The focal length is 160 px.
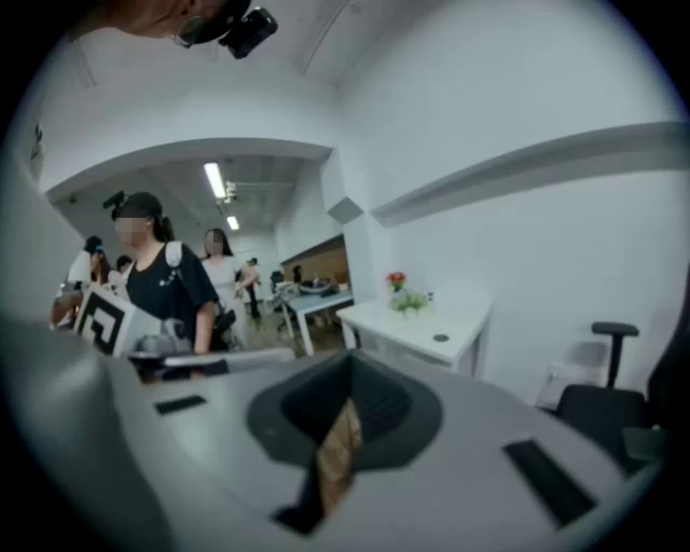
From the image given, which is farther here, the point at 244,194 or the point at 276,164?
the point at 244,194

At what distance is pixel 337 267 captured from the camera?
7.929 feet

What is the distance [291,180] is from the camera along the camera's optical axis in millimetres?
3403

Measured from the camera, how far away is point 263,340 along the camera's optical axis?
2.430 m

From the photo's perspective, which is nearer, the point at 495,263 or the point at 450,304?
the point at 495,263

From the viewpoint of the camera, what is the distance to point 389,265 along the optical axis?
4.609 feet

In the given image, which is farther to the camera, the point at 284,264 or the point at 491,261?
the point at 284,264

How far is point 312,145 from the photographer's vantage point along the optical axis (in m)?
1.176

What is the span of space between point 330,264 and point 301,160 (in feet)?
7.064

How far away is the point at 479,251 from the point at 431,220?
378 millimetres

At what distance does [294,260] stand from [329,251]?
208.7 centimetres

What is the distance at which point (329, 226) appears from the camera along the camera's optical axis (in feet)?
6.831

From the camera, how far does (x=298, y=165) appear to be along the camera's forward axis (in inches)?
114.47

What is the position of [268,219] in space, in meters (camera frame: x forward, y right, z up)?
(5.471, -2.905, 1.950)

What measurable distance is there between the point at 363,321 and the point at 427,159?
3.349ft

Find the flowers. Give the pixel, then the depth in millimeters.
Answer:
(409, 301), 951 millimeters

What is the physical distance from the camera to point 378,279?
1.336 metres

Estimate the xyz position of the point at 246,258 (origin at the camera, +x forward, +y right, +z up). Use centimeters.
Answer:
(542.7, -376.5, 52.0)
